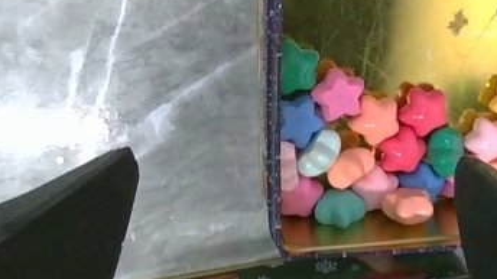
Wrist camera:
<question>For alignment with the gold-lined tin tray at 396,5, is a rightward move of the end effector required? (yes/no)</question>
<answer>yes</answer>
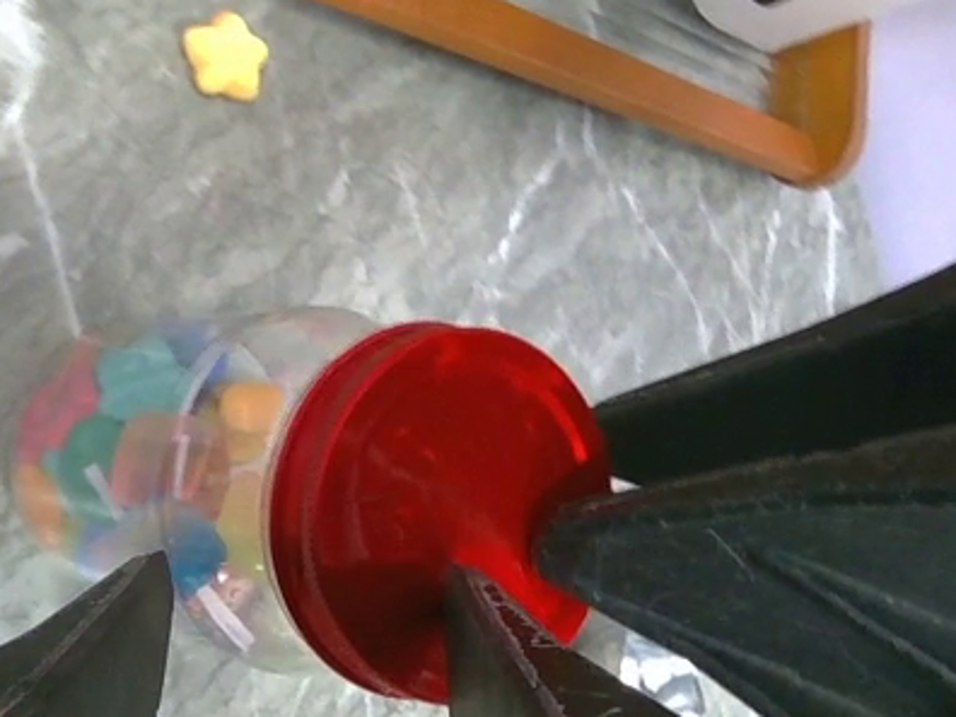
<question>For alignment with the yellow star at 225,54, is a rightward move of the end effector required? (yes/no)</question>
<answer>no</answer>
